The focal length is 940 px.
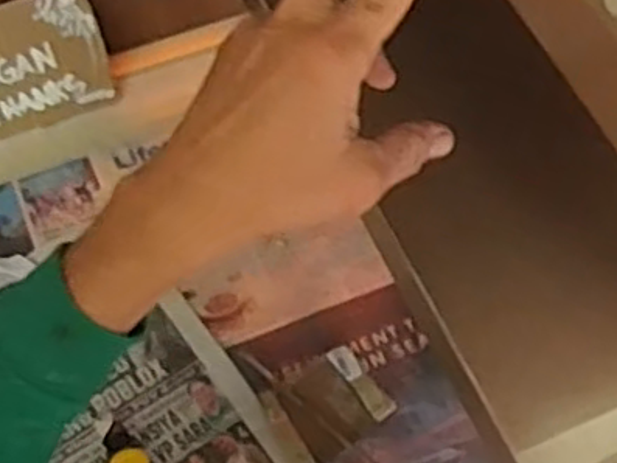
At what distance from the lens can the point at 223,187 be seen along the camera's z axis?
1.191 ft

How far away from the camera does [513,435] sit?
1.726 feet

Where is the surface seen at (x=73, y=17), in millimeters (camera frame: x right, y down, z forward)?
(-214, -194, 881)

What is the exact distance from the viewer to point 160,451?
0.76m

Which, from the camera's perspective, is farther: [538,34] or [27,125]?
[27,125]

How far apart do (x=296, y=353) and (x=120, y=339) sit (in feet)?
1.34

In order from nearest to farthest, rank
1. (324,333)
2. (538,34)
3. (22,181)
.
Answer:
(538,34) < (324,333) < (22,181)

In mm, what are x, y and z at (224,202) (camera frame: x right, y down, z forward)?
(-32, -11, 363)

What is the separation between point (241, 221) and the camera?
365 millimetres

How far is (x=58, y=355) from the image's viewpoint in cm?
37.9

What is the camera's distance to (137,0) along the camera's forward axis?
91.2cm

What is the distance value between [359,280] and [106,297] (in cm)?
48.0

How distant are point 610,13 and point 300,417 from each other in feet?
1.65

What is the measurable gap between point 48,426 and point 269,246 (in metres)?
0.47

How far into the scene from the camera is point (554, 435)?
0.52 meters

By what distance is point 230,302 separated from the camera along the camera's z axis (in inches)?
32.47

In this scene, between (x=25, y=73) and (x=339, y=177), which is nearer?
(x=339, y=177)

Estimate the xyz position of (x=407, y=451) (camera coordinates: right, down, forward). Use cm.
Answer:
(8.1, 18.0, 76.1)

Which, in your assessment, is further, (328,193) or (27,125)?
(27,125)

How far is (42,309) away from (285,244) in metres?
0.49

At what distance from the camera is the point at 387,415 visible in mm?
758

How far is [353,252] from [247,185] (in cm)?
48.7

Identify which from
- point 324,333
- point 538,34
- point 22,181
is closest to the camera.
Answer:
point 538,34
